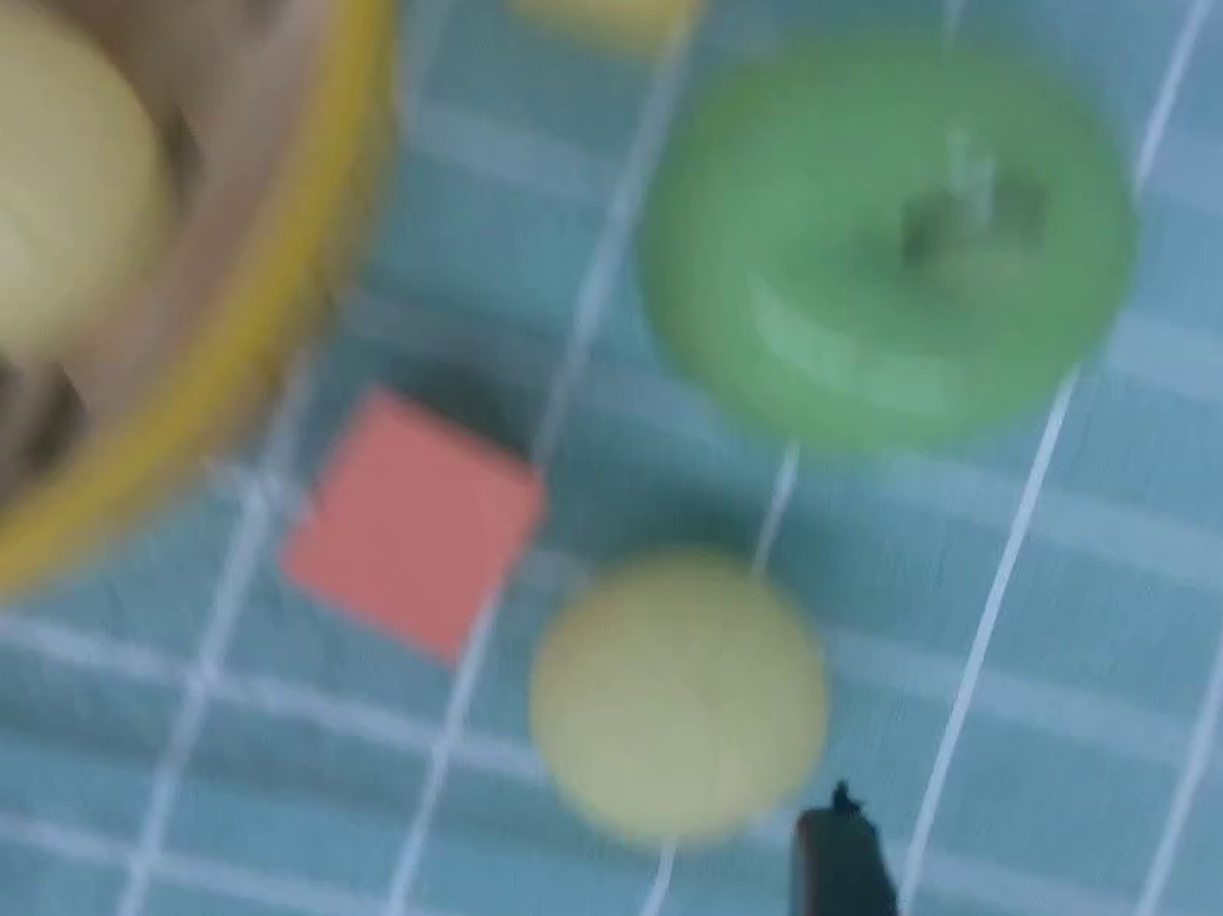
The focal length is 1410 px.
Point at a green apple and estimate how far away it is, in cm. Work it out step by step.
Position in the image: (892, 220)
Edges: (640, 241), (1135, 241)
Size in the image = 1135 - 640 = 495 px
Physical size ≈ 8.4 cm
Depth = focal length × physical size / size in the image = 1410 × 8.4 / 495 = 23.9 cm
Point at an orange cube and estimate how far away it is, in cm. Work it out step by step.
Position in the image: (408, 543)
Edges: (366, 624), (466, 431)
Size in the image = √((466 - 366)² + (624 - 431)²) = 217 px
Physical size ≈ 3.9 cm
Depth = focal length × physical size / size in the image = 1410 × 3.9 / 217 = 25.3 cm
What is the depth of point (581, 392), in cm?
28.7
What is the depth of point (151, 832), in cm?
28.4
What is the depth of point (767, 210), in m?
0.23
